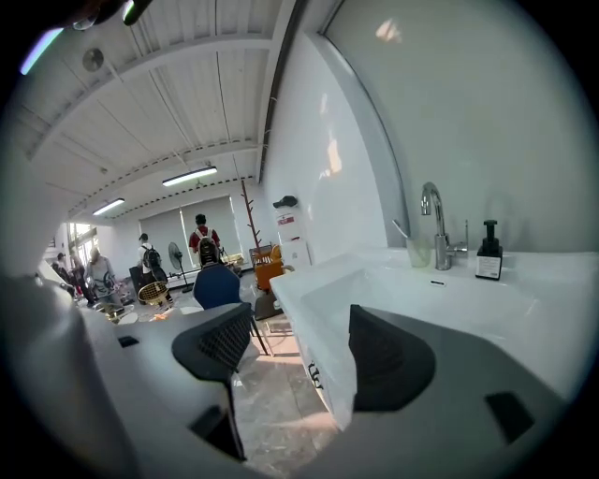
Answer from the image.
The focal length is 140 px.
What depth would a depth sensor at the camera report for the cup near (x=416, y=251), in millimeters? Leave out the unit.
393
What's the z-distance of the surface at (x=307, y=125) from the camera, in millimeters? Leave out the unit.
988
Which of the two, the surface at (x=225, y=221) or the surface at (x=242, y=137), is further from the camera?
surface at (x=225, y=221)
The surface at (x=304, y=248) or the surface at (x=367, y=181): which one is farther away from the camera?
surface at (x=304, y=248)
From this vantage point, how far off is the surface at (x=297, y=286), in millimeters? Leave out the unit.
546
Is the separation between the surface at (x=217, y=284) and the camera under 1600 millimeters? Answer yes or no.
Yes
